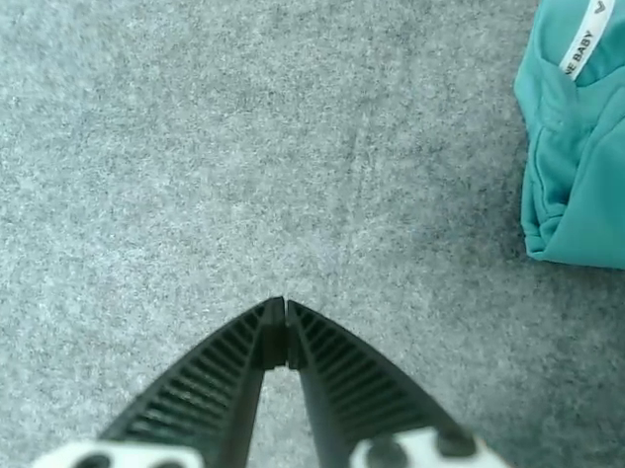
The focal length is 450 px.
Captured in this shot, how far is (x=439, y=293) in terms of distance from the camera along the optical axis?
0.740ft

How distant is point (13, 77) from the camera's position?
0.296 meters

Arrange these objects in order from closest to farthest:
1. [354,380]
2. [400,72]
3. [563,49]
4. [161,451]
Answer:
[161,451], [354,380], [563,49], [400,72]

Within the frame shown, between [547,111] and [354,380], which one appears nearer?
[354,380]

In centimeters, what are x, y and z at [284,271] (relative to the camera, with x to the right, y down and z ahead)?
(-1.6, 2.0, 24.6)

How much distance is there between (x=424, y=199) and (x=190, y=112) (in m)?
0.145

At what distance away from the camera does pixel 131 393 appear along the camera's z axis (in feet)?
0.868

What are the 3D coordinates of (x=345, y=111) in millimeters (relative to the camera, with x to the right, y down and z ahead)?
(18, -67, 243)

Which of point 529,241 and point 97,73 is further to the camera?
point 97,73

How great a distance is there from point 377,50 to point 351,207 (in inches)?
3.35

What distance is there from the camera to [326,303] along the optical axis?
0.240 meters

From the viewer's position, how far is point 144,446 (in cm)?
7.6

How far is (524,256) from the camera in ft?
0.720

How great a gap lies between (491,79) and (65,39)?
26.1cm

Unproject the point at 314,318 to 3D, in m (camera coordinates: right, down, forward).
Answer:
(0.001, 0.023, 0.122)

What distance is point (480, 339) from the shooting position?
22.0 cm

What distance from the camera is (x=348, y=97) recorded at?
243mm

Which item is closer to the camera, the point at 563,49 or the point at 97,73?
the point at 563,49

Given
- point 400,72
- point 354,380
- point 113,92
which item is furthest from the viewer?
point 113,92

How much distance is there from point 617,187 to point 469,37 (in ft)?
0.340

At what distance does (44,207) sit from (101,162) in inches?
1.92

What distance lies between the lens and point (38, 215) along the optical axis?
28.5 centimetres

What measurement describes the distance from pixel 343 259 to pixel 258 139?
0.084 metres
